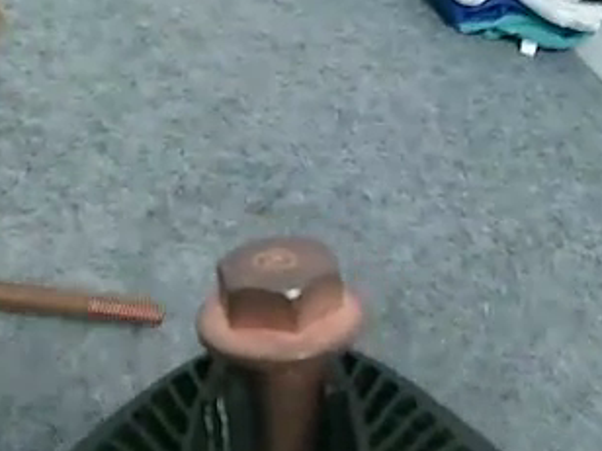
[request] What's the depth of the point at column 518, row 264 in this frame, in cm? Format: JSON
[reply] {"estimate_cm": 47.0}
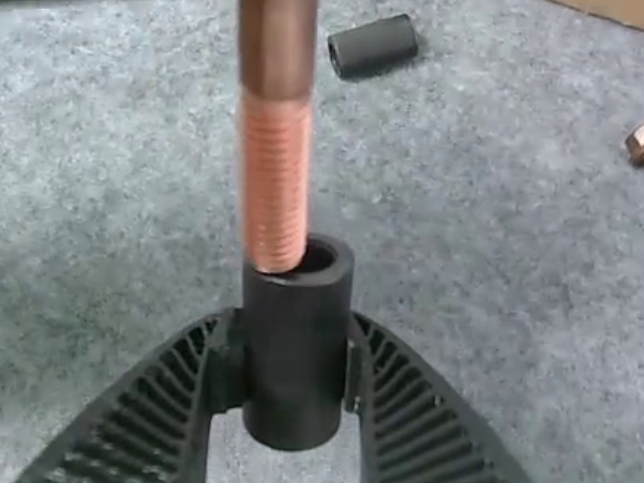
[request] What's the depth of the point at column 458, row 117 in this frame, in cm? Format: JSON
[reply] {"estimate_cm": 26.5}
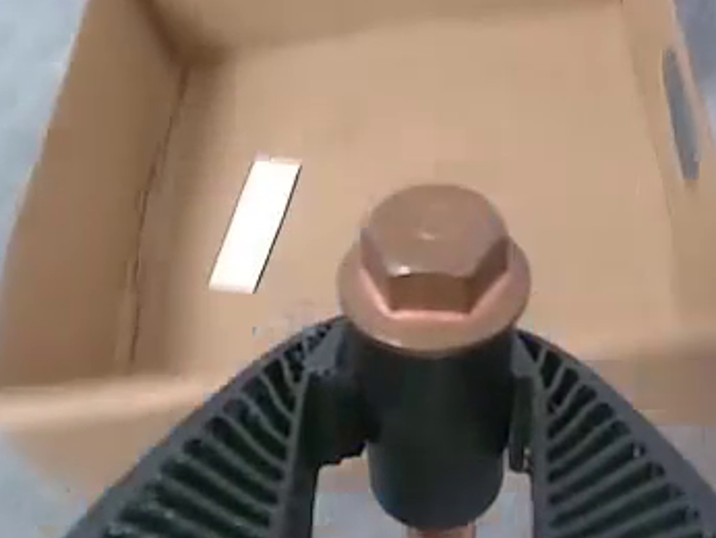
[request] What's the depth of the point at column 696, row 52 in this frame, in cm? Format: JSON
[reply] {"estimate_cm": 34.3}
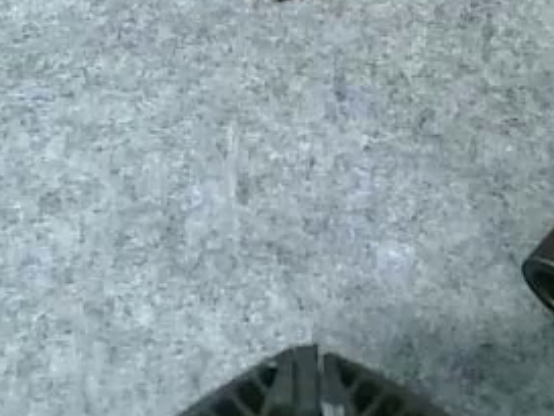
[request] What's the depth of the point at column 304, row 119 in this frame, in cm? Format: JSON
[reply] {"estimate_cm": 19.2}
